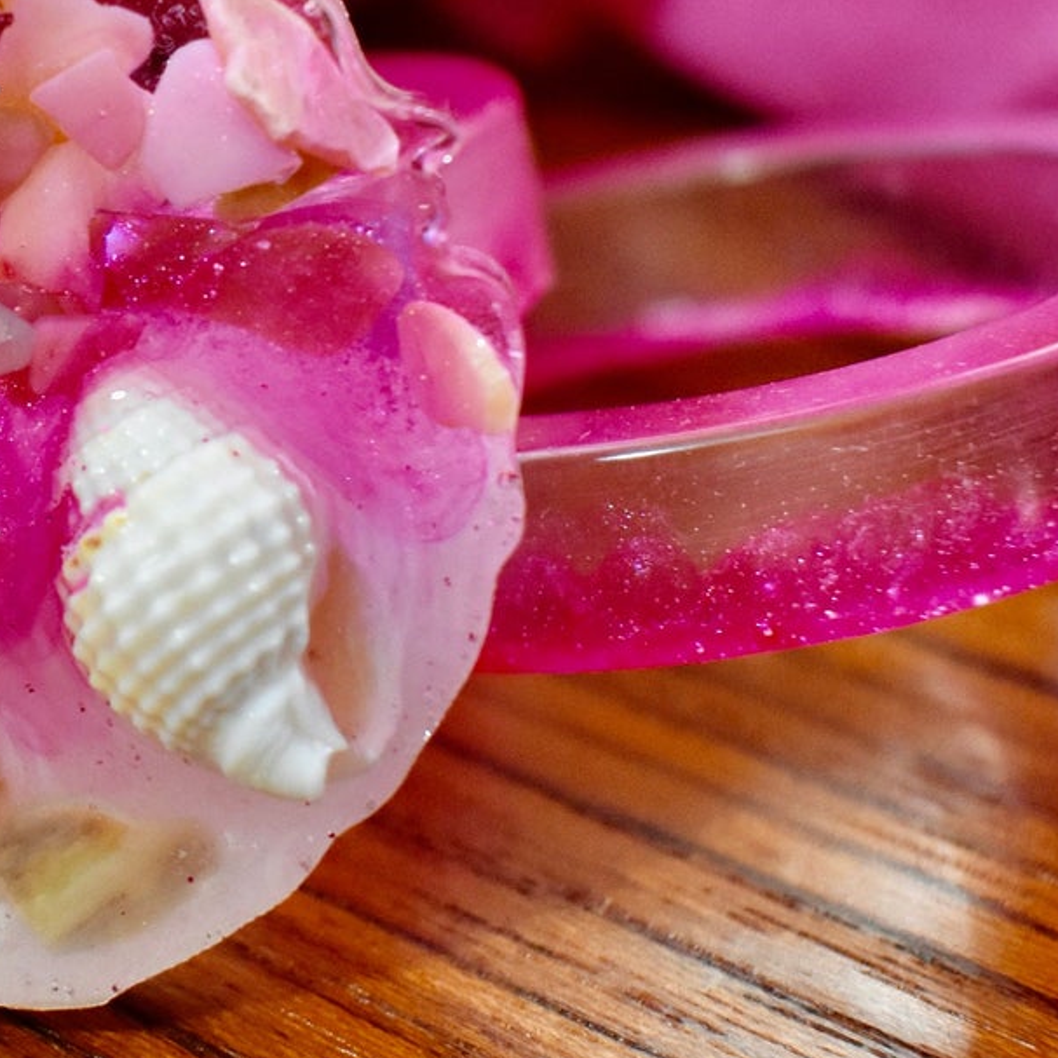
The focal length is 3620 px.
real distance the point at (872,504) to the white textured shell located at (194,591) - 0.033 m
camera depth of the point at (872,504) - 0.158 m
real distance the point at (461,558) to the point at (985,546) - 0.025 m
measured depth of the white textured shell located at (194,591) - 0.142 m
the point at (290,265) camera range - 0.150 m
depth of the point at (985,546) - 0.160 m
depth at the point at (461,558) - 0.151 m
